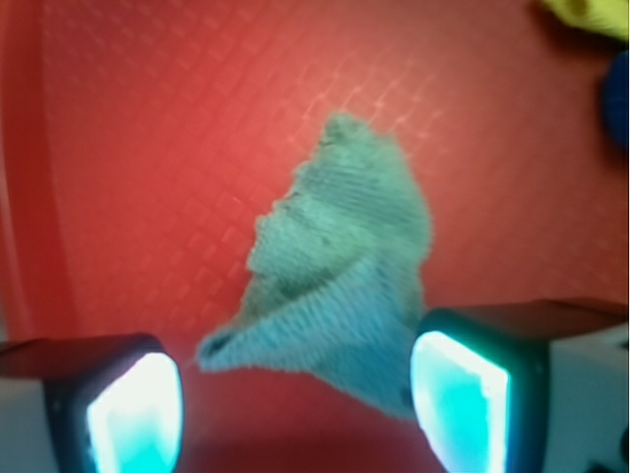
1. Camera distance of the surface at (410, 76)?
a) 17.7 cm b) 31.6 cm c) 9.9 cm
c
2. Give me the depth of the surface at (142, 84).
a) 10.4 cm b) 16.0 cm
a
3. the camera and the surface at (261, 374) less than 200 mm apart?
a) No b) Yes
b
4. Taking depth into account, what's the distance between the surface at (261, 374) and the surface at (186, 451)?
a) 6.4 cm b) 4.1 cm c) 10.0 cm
b
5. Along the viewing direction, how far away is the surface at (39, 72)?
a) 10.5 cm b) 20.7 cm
a
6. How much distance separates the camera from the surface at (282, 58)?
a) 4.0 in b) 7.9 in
a
